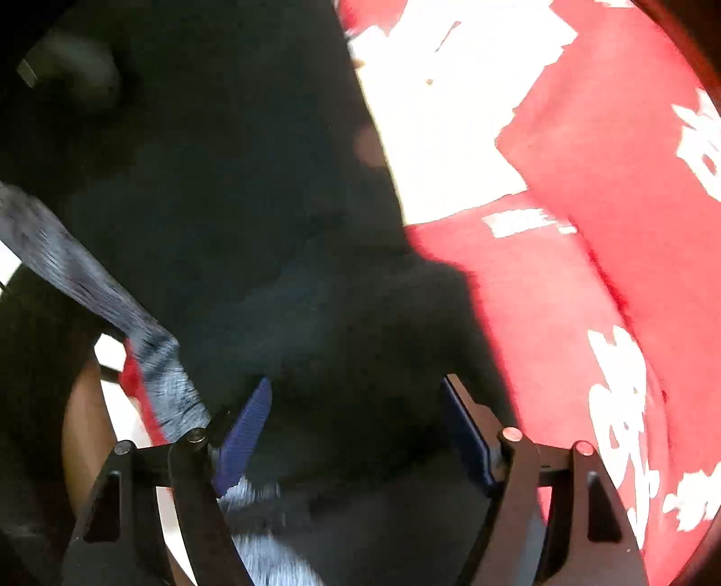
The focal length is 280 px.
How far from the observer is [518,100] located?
258 mm

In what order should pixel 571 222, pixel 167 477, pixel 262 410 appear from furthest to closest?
pixel 571 222
pixel 262 410
pixel 167 477

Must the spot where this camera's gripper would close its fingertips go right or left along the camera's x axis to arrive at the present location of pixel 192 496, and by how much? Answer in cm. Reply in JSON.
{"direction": "left", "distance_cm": 4.0}

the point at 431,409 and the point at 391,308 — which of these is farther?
the point at 391,308

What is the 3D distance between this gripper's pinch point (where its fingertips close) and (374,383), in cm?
1.5

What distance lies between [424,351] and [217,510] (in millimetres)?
125

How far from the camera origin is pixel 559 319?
0.200 m

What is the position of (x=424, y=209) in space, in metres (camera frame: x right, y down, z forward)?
(0.061, -0.085, 0.226)

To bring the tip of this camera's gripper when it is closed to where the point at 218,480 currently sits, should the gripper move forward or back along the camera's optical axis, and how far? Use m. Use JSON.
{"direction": "back", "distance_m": 0.072}

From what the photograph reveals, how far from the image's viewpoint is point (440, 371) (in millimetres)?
142

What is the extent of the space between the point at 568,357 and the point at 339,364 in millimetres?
198

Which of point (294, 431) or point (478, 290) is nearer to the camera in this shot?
point (294, 431)

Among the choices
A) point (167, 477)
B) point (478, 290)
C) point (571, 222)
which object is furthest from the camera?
point (571, 222)

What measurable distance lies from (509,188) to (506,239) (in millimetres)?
104

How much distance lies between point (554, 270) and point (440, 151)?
0.605ft

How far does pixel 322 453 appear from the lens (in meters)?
0.126

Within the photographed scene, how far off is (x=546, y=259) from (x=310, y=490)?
289 mm

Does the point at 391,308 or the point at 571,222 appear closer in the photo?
the point at 391,308

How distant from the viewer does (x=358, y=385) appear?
0.140 meters

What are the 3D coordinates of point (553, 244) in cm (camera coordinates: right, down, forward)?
(22.8, -7.2, 25.3)

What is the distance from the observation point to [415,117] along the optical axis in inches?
11.74

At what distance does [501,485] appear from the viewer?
0.055m

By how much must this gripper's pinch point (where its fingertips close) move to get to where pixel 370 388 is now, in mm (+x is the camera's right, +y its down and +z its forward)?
(7, 6, 10)

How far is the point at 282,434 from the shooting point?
12.9 centimetres

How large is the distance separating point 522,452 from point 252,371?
5.12 inches

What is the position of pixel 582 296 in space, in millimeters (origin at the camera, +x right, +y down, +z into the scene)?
(248, -12, 226)

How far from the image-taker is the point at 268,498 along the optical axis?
11.5cm
